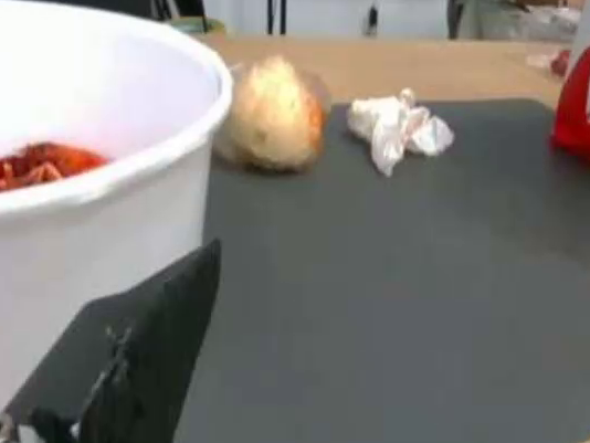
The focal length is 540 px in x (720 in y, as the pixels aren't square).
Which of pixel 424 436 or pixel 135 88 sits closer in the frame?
pixel 424 436

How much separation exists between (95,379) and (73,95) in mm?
247

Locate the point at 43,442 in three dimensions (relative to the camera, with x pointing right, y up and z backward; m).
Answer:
(-0.034, -0.023, -0.078)

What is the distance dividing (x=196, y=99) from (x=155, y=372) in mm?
179

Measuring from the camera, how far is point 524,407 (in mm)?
249

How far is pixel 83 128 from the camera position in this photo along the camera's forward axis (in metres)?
0.310

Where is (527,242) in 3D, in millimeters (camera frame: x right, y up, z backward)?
(171, -11, -374)

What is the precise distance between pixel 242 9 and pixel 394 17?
828 millimetres

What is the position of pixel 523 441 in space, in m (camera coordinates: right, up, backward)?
(0.106, -0.077, -0.232)

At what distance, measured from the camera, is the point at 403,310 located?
0.307 metres

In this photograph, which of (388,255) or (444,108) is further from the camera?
(444,108)

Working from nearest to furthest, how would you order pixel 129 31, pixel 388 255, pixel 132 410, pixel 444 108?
1. pixel 132 410
2. pixel 129 31
3. pixel 388 255
4. pixel 444 108

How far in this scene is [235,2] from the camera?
8.762 ft

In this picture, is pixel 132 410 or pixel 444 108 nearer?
pixel 132 410

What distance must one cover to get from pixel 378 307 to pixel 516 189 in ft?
0.677

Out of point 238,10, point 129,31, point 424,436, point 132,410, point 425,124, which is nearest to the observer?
point 132,410

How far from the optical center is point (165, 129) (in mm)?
288

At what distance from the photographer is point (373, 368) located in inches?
10.56

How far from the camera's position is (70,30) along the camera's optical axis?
0.293 metres

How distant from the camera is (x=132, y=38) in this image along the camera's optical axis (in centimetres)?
28.5

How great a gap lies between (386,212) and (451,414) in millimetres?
171

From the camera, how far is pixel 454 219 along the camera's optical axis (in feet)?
1.298

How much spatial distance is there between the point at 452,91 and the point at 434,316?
417 mm
